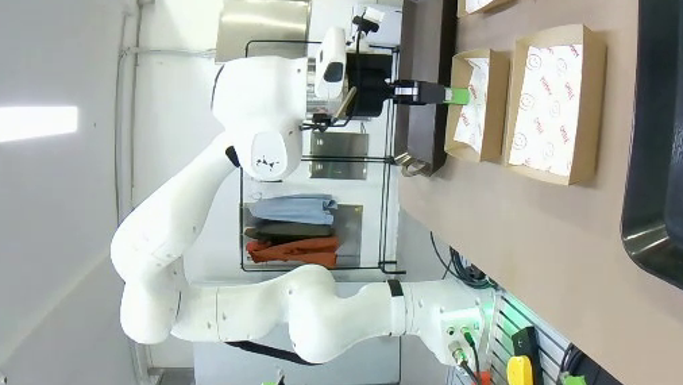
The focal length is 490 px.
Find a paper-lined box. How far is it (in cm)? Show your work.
Location: (477, 123)
Opposite edges: (472, 159), (482, 50)
Span in pixels = sqrt((482 - 472)**2 + (159 - 50)**2) = 109 px
Real span ~ 14.7 cm
Distance = focal length * real span / span in pixels = 490 * 14.7 / 109 = 66.1 cm
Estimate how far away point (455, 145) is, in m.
0.714
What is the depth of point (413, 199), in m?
0.985
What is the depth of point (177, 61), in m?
3.712
